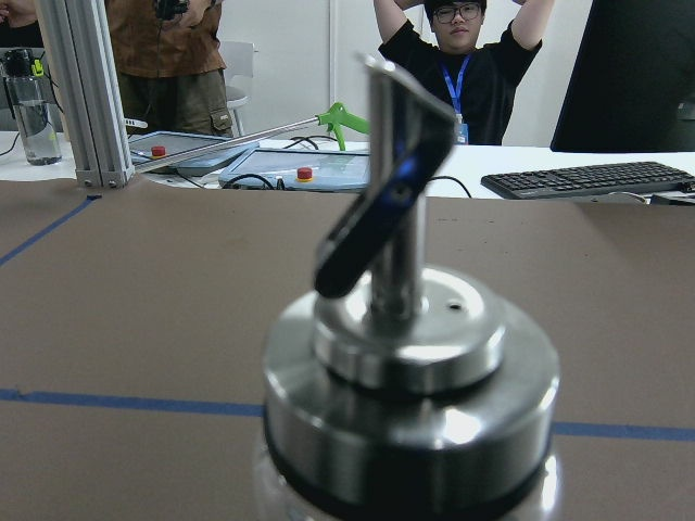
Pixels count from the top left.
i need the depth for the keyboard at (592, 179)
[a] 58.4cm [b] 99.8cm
[b]
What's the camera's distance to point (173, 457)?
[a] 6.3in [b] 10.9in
[b]
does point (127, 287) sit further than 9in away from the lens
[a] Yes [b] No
[a]
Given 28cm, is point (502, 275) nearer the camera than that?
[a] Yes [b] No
[b]
